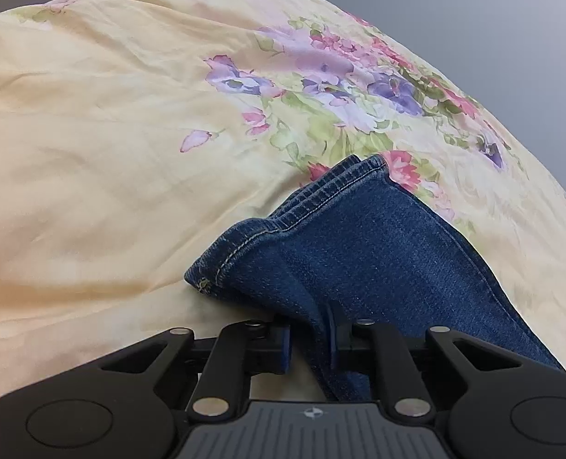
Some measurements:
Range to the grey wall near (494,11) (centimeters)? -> 122.7
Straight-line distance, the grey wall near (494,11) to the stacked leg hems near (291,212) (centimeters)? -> 184.4
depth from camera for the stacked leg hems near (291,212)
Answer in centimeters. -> 18.2
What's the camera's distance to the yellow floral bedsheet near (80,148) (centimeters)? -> 15.9
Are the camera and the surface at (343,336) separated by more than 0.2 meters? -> No
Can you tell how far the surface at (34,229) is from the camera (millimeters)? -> 123
